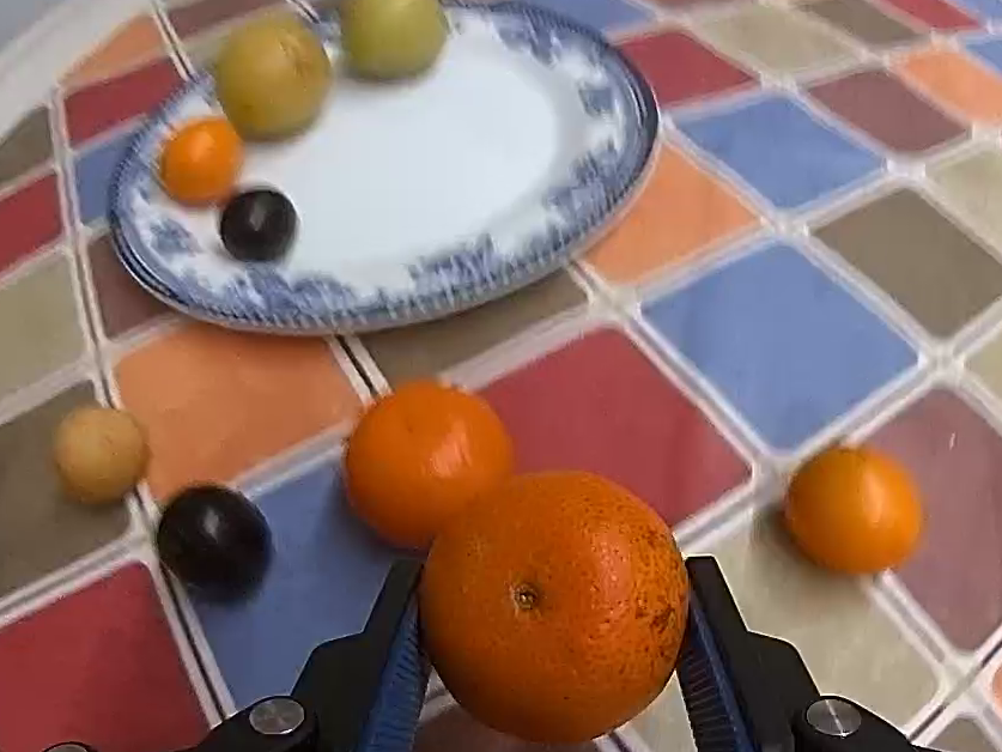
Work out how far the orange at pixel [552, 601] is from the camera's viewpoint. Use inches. The camera is separated from the orange at pixel [552, 601] by 3.6 in.
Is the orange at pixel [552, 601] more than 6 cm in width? no
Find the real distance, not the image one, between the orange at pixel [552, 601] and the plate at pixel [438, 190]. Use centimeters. The actual distance between the orange at pixel [552, 601] and the plate at pixel [438, 190] is close to 19.3 cm.
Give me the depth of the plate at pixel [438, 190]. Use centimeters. From the lens, the plate at pixel [438, 190] is about 25.5 cm away.
